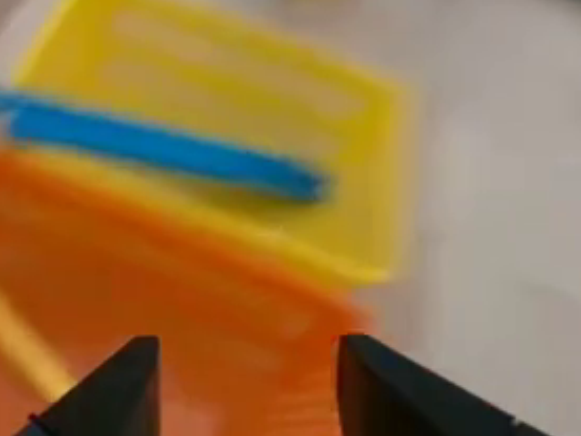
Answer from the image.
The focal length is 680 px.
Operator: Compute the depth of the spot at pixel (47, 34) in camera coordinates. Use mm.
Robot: Around 253 millimetres.
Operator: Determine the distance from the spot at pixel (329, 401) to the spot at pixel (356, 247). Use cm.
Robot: It comes to 7.7 centimetres.
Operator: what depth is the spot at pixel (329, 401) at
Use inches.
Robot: The depth is 8.6 inches.
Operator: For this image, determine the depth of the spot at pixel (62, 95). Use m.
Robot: I'd say 0.285 metres.
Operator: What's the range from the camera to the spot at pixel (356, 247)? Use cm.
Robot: The depth is 27.9 centimetres.
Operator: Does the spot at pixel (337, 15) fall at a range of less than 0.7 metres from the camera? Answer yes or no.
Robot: Yes.
